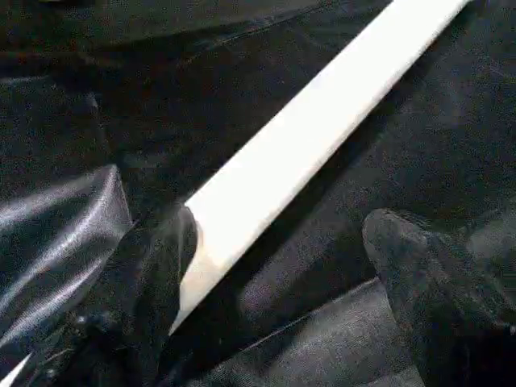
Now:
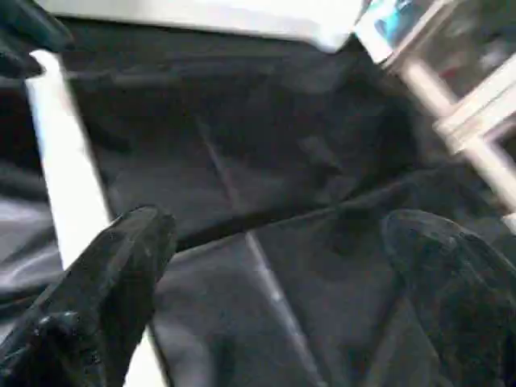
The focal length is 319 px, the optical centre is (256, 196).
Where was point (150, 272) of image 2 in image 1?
on the gripper
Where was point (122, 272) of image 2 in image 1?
on the gripper
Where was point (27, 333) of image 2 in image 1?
on the gripper
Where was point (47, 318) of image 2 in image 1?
on the gripper
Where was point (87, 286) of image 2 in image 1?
on the gripper
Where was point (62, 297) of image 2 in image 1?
on the gripper
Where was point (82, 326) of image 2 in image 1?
on the gripper
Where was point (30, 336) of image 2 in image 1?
on the gripper
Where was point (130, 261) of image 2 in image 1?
on the gripper
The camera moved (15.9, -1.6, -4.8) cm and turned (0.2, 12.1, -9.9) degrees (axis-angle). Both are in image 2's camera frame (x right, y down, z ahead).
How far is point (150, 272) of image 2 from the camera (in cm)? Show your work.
Match in image 1: it moves with the camera, so can't triangulate
Estimated depth ≈ 8.1 cm
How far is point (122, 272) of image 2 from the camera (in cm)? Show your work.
Match in image 1: it moves with the camera, so can't triangulate
Estimated depth ≈ 6.7 cm
